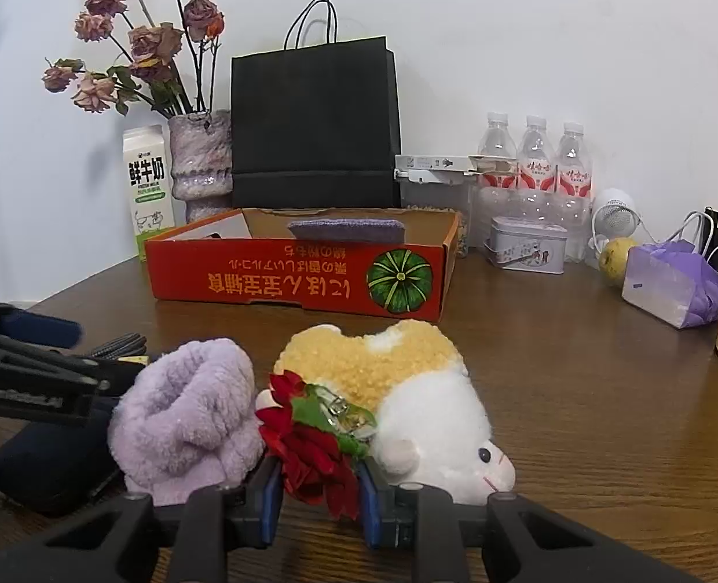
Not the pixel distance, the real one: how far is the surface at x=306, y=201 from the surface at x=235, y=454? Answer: Approx. 20.0 inches
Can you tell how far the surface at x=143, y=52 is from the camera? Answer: Approx. 20.2 inches
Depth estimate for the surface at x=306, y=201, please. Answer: Approx. 25.2 inches
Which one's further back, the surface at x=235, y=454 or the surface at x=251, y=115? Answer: The surface at x=251, y=115
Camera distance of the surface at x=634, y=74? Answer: Approx. 21.5 inches
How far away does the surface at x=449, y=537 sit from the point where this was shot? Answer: Approx. 2.7 inches
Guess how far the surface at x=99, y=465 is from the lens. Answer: Approx. 6.9 inches
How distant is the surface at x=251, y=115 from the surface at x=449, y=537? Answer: Approx. 26.3 inches
